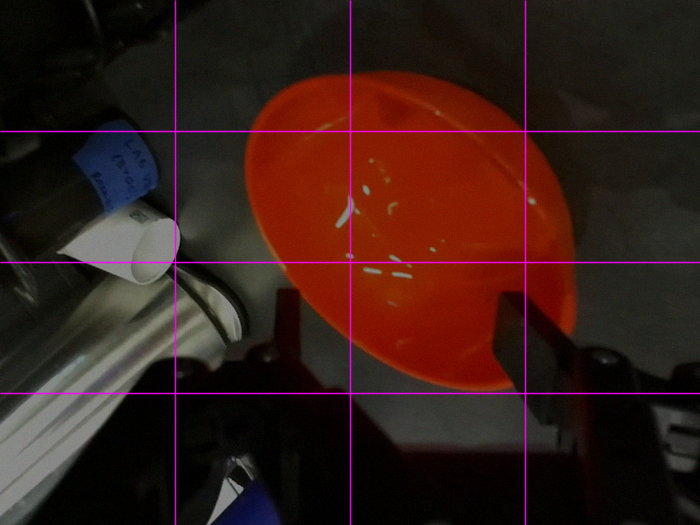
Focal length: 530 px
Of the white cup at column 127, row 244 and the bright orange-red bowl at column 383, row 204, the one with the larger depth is the white cup.
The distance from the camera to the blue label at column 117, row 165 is 340 millimeters.
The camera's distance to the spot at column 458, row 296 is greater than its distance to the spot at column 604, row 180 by 58 millimeters.
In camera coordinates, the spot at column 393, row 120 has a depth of 217 millimeters.
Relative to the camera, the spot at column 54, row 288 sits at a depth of 551 millimeters.
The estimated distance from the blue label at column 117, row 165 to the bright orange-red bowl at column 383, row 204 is 196 millimeters.
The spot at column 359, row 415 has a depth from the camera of 94 millimeters.
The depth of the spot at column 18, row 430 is 366 millimeters.
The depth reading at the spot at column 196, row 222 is 394 millimeters.
